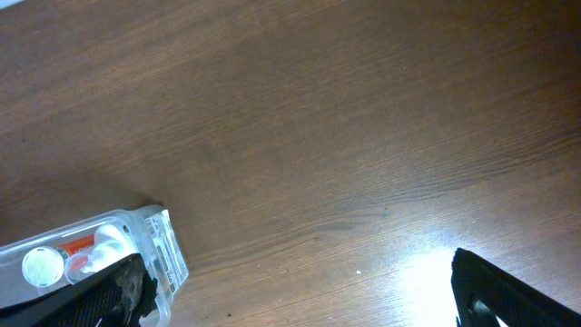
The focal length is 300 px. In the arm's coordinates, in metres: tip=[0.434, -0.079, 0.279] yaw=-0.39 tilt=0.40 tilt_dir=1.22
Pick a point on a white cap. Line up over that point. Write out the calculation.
White cap: at (43, 262)
Spot straight below the gripper: (292, 182)
Offset right in the picture ≈ -0.212 m
Offset up in the picture ≈ -0.058 m
Picture right, in the arm's axes = (cos(yaw), sin(yaw)) = (cos(-0.39), sin(-0.39)) = (0.925, -0.380)
Picture up, in the arm's axes = (-sin(yaw), cos(yaw)) = (0.380, 0.925)
Move = offset right × picture right + offset up × picture up = -0.212 × (0.925, -0.380) + (-0.058) × (0.380, 0.925) = (-0.218, 0.027) m
Target = tip + move = (0.434, -0.079) + (-0.218, 0.027) = (0.216, -0.052) m
Distance to move = √((-0.218)² + 0.027²) = 0.220 m
Lined up before the move (within 0.02 m)? 0.220 ≥ 0.02, so no
